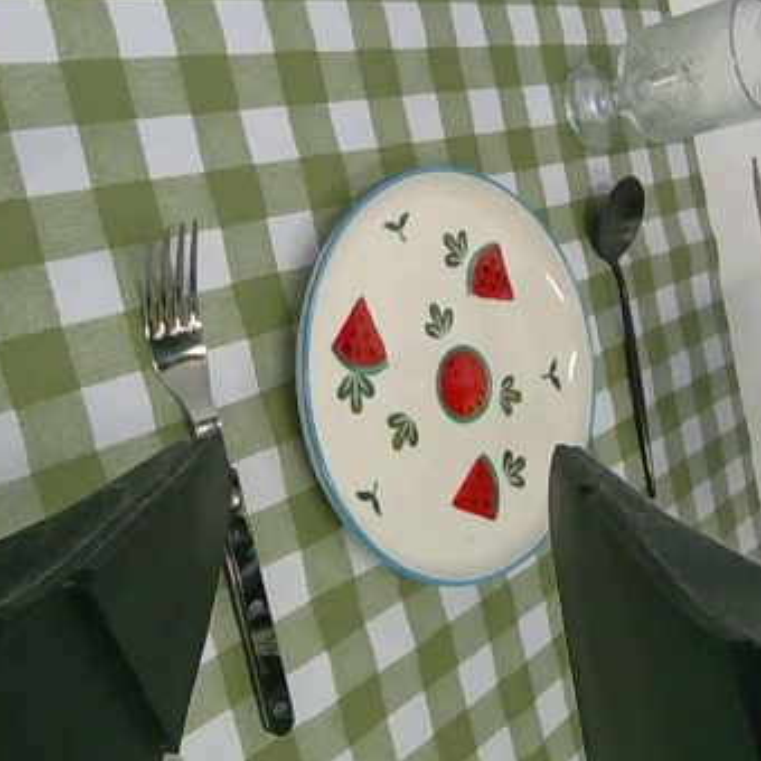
**Range to the plate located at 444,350? Report lengths in centimeters.**
~44.4 centimeters

**Range to the black handle located at 276,677? Report lengths in centimeters.**
~36.4 centimeters

**Must the jaws be moved left so they line up with the black handle located at 276,677? Return a boolean.**
true

**Which way must you shift to be aligned with the plate: left or right?**
right

